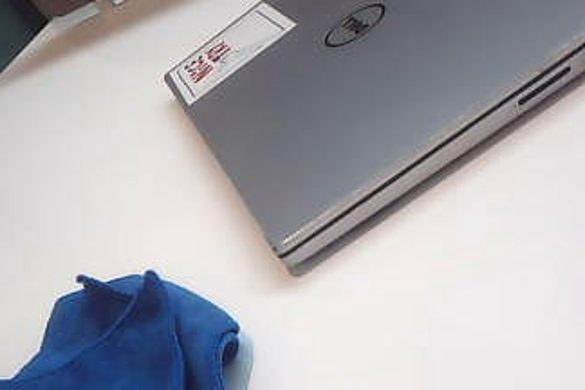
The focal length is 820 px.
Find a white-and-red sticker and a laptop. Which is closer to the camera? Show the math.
White-and-red sticker: pixel (262, 27), depth: about 58.7 cm
Laptop: pixel (450, 11), depth: about 43.1 cm
Compare the depths: 43.1 < 58.7
Closer: laptop
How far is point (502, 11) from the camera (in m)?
0.398
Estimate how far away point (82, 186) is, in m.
0.630
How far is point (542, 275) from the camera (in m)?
0.287
